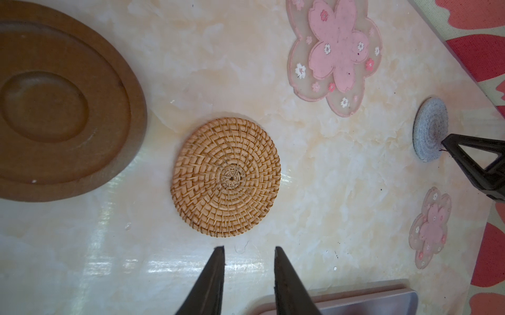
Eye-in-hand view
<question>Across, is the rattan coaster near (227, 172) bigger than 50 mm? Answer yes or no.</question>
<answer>Yes.</answer>
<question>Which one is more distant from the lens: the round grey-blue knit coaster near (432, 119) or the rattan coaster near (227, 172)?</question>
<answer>round grey-blue knit coaster</answer>
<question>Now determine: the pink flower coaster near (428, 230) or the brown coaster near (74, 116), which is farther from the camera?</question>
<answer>pink flower coaster</answer>
